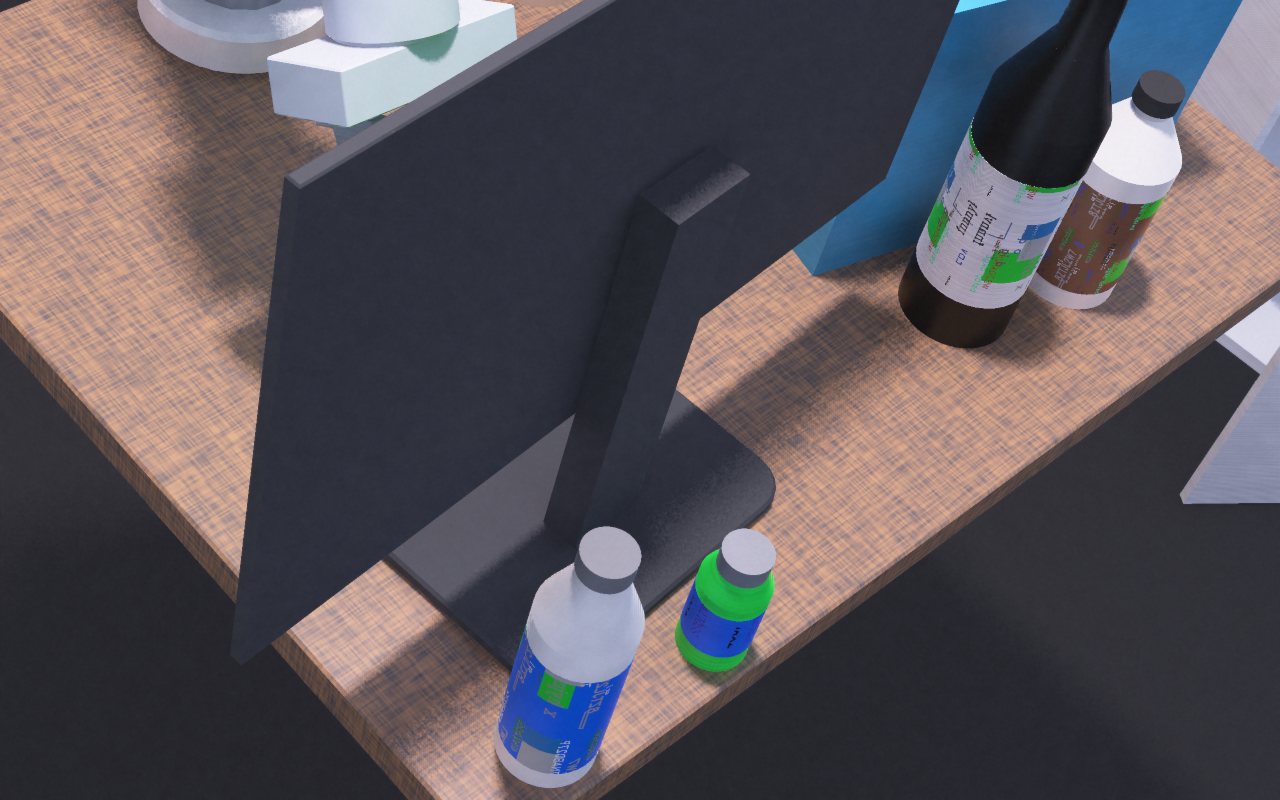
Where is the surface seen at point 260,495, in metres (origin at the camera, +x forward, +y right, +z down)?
(0.915, -0.162, 0.041)

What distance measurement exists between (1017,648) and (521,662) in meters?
1.400

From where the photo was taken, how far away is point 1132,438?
2620mm

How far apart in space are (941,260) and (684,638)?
31.9cm

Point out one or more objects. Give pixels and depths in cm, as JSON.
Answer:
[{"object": "bottle", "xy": [1115, 197], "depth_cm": 136.2}]

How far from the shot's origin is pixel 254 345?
1278mm

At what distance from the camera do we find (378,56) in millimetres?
1117

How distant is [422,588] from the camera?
1188 mm

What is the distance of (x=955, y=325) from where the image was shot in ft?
4.532

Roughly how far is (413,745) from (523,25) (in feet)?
1.909

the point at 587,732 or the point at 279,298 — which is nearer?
the point at 279,298

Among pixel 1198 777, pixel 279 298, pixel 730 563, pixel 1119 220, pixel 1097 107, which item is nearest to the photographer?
pixel 279 298

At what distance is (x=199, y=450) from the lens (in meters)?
1.222

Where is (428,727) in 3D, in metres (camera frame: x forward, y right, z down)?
(1.141, -0.112, 0.174)

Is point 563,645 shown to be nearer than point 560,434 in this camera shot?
Yes

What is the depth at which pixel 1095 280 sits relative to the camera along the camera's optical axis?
55.93 inches

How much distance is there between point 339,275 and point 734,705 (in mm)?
1484

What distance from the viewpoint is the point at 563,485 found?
1.196m
